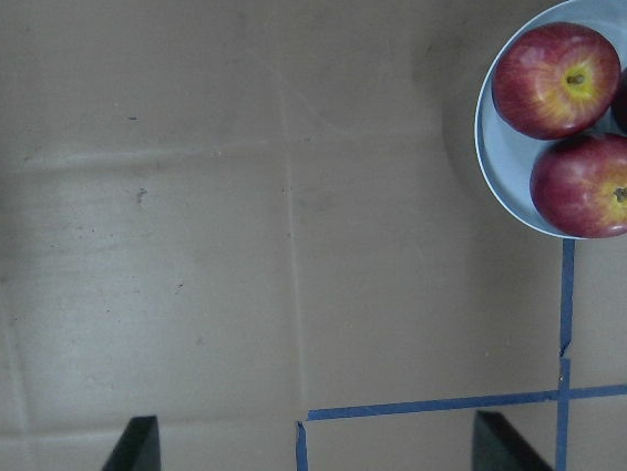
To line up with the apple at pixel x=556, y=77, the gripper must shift right.
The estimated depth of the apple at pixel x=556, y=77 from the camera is 33.5 cm.
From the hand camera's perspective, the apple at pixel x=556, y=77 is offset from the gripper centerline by 14.7 cm up.
